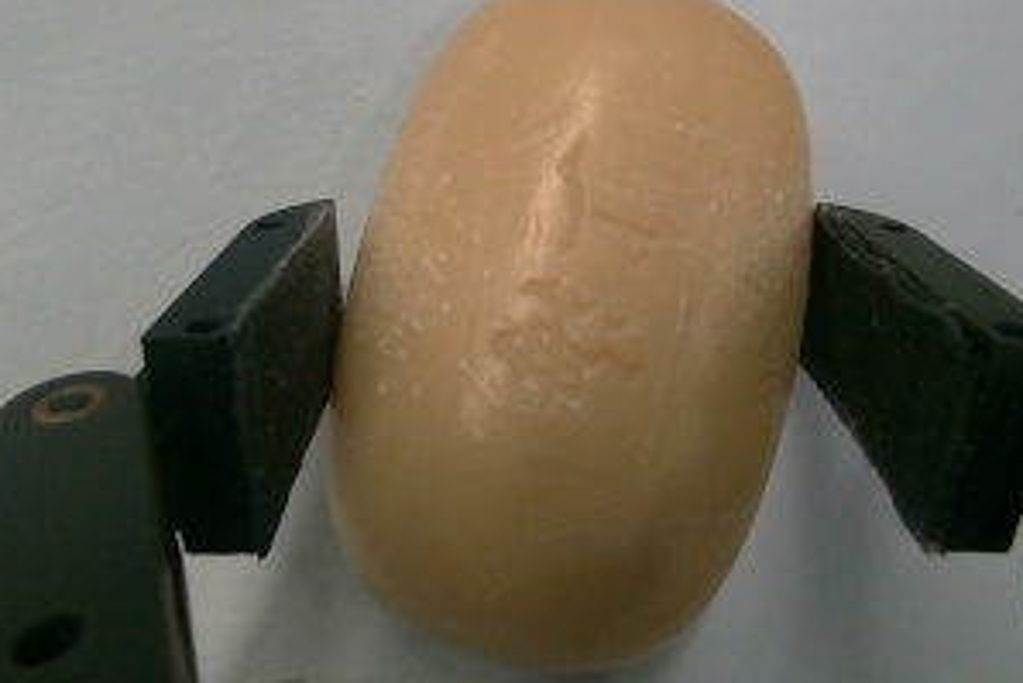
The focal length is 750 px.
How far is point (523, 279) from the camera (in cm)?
8.1
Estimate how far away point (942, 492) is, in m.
0.074
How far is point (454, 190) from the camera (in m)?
0.087
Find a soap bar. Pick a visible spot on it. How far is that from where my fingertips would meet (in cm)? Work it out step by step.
Where the fingertips would meet: at (558, 239), depth ≈ 10.8 cm
Soap bar: at (578, 290), depth ≈ 8.0 cm
Forward = object depth - fingertip depth = 8.0 - 10.8 = -2.8 cm
Right of the fingertips ≈ 0.1 cm
Down from the fingertips ≈ 0.7 cm
Straight-line distance = √(forward² + right² + down²) = √((-2.8)² + 0.1² + 0.7²) = 2.9 cm
